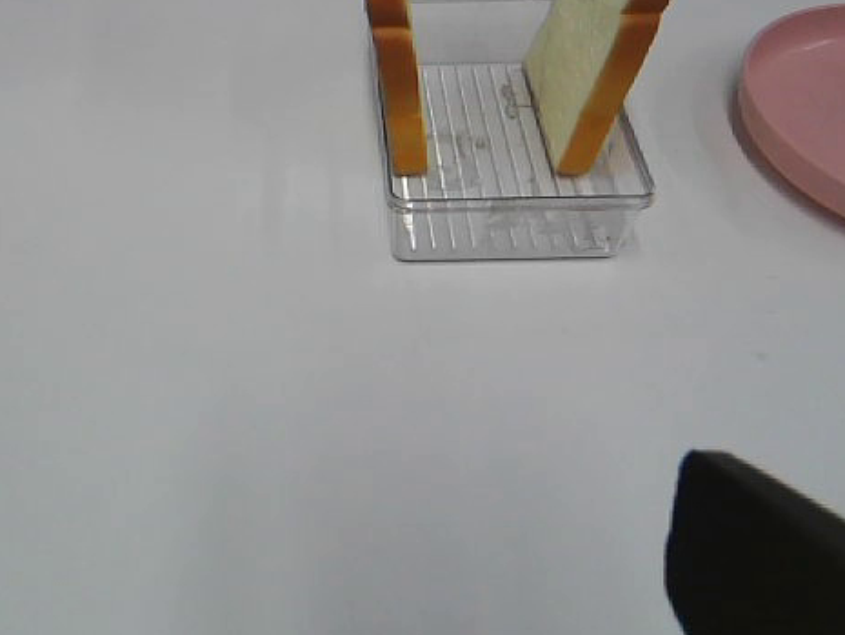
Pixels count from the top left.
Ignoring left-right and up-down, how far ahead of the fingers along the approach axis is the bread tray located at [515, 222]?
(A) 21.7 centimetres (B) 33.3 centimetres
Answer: (B)
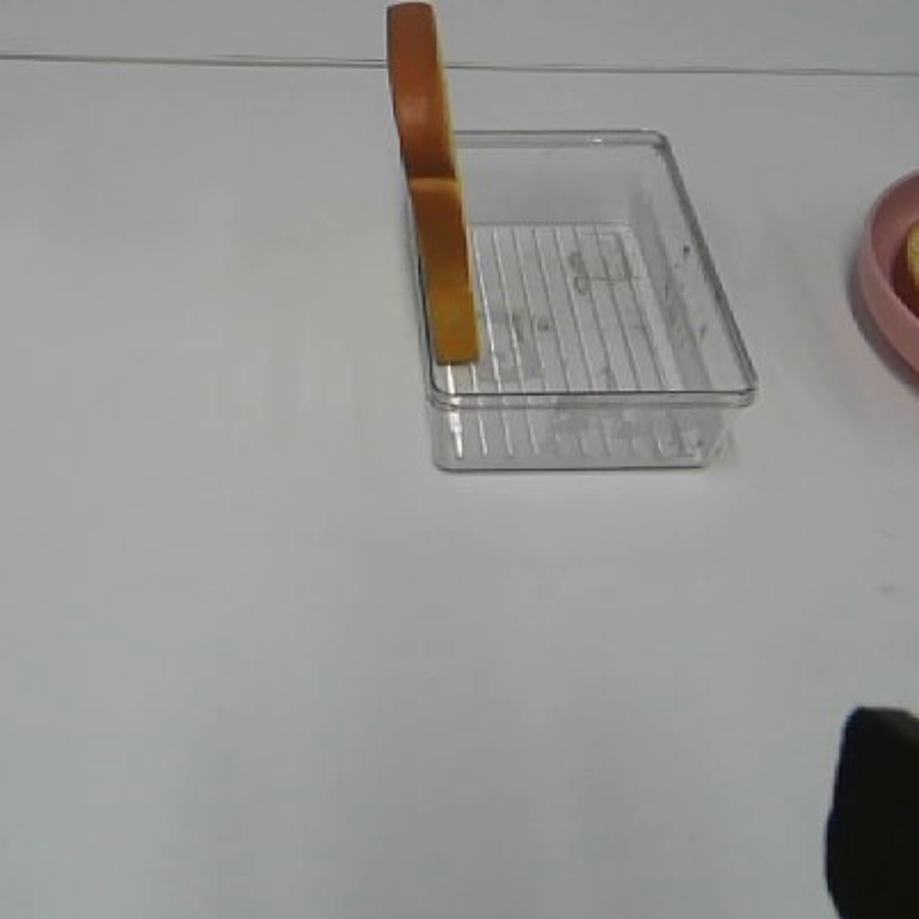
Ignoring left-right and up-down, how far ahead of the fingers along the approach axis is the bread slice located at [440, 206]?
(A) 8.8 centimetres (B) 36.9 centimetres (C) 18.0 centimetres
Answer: (B)
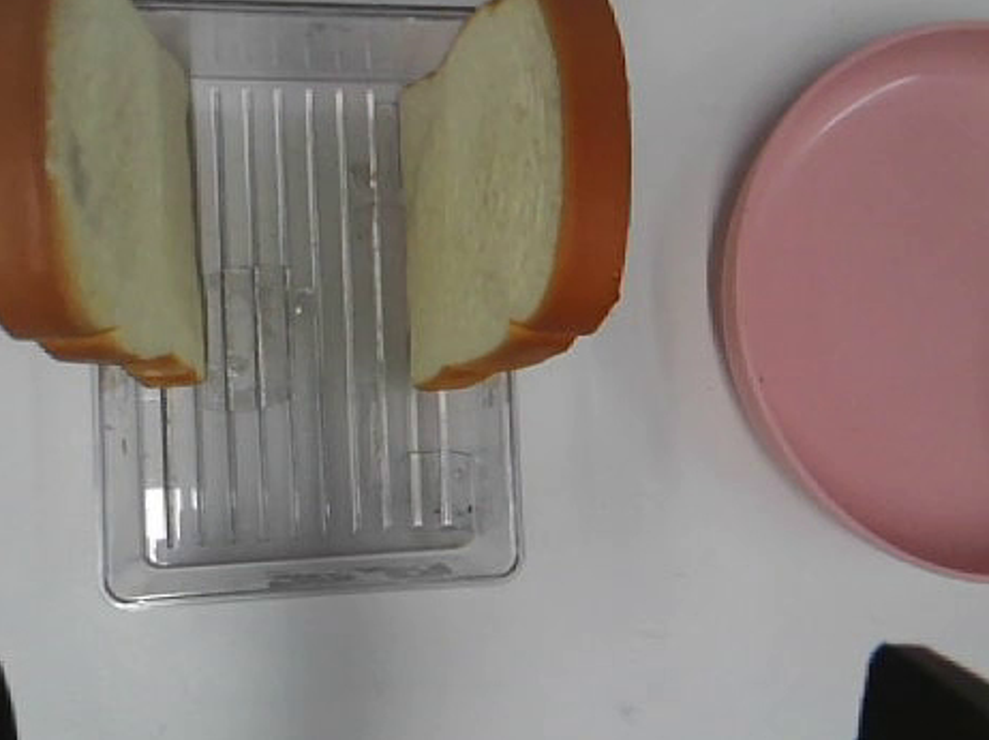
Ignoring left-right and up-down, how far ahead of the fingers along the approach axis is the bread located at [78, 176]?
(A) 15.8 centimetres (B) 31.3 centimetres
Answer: (A)
